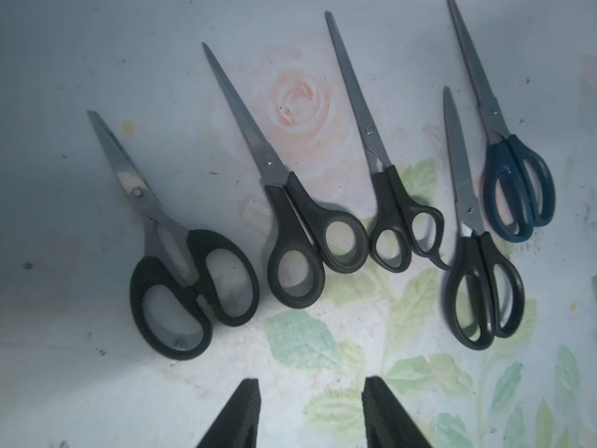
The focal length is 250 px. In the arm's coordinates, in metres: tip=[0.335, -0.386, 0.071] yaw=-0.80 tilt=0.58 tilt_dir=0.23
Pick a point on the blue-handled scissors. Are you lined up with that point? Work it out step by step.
Blue-handled scissors: at (509, 155)
Spot straight below the gripper: (283, 332)
Gap right in the picture: about 0.161 m
Gap up in the picture: about 0.106 m
Picture right, in the arm's axes = (cos(yaw), sin(yaw)) = (cos(-0.80), sin(-0.80)) = (0.697, -0.717)
Picture up, in the arm's axes = (-sin(yaw), cos(yaw)) = (0.717, 0.697)
Move = gap right * picture right + gap up * picture up = 0.161 * (0.697, -0.717) + 0.106 * (0.717, 0.697) = (0.188, -0.042) m
Goal = tip + move = (0.335, -0.386) + (0.188, -0.042) = (0.523, -0.428) m
Distance to move = sqrt(0.188^2 + (-0.042)^2) = 0.193 m
Lined up (within 0.02 m)? 0.193 >= 0.02, so no
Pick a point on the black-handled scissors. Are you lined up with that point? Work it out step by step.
Black-handled scissors: at (156, 270)
Spot straight below the gripper: (283, 332)
Gap right in the picture: about -0.063 m
Gap up in the picture: about 0.036 m
Picture right, in the arm's axes = (cos(yaw), sin(yaw)) = (cos(-0.80), sin(-0.80)) = (0.697, -0.717)
Picture up, in the arm's axes = (-sin(yaw), cos(yaw)) = (0.717, 0.697)
Move = gap right * picture right + gap up * picture up = -0.063 * (0.697, -0.717) + 0.036 * (0.717, 0.697) = (-0.018, 0.070) m
Goal = tip + move = (0.335, -0.386) + (-0.018, 0.070) = (0.317, -0.316) m
Distance to move = sqrt((-0.018)^2 + 0.070^2) = 0.072 m
Lined up (within 0.02 m)? 0.072 >= 0.02, so no
